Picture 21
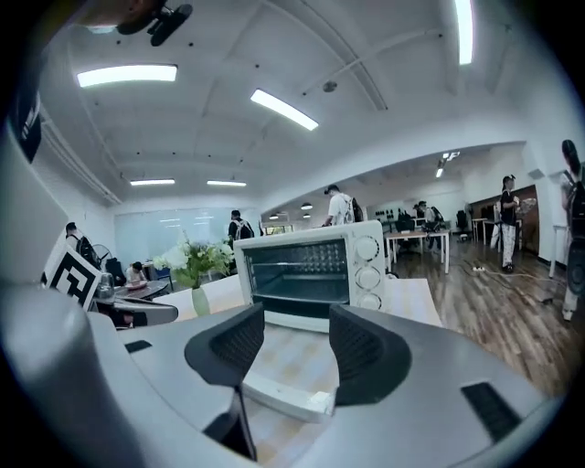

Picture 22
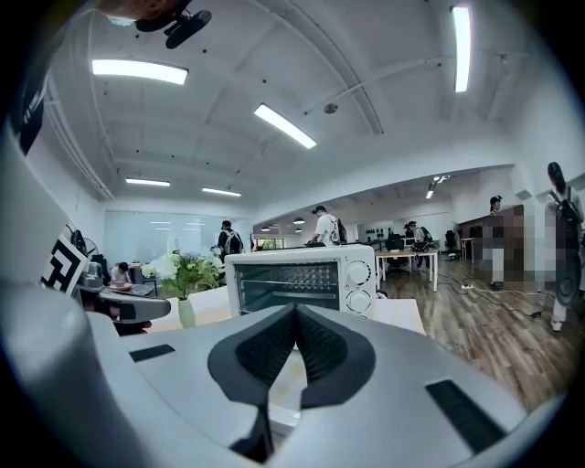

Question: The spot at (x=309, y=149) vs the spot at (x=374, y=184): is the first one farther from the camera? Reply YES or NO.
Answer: YES

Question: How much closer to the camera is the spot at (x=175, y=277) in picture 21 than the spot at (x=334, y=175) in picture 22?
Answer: 3.03 m

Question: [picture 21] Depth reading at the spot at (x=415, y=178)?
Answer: 3.06 m

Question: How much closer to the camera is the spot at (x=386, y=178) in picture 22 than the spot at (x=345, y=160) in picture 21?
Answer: 0.44 m

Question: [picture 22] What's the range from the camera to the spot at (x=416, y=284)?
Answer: 2.40 m

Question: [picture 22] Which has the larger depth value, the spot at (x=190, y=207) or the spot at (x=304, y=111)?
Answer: the spot at (x=190, y=207)

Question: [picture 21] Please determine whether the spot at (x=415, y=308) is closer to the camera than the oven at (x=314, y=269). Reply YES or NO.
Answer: YES

